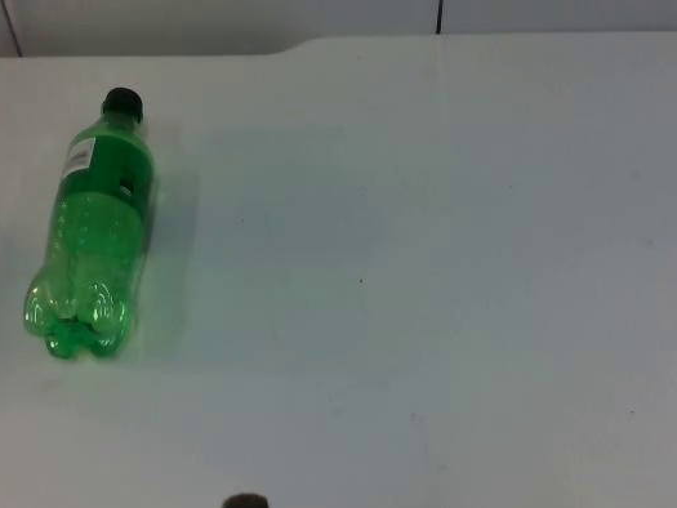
Prompt: Vertical direction only, in the image: which way is the black cap at <123, 102> from the bottle, up or down?
Response: up

Prompt: So the gripper opens to 0.13 m. Is the bottle narrow enough for it? (Y/N)
Response: Y

